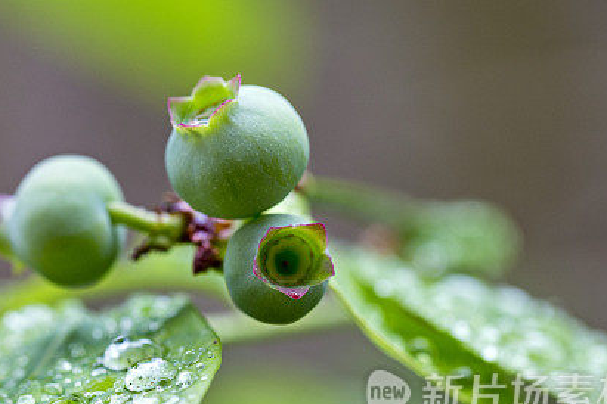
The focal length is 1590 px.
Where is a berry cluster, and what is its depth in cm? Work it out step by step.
Position in the image: (213, 189)
Edge pixels: (0, 216), (299, 198)
Size in the image = √((299 - 0)² + (216 - 198)²) = 300 px
Real size ≈ 2.0 cm
Distance = focal length × real size / size in the image = 1590 × 2.0 / 300 = 10.6 cm
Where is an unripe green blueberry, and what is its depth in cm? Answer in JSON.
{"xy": [234, 148], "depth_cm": 10.2}
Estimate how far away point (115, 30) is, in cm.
19.6
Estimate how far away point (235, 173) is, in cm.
10.2
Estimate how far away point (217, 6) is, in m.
0.197
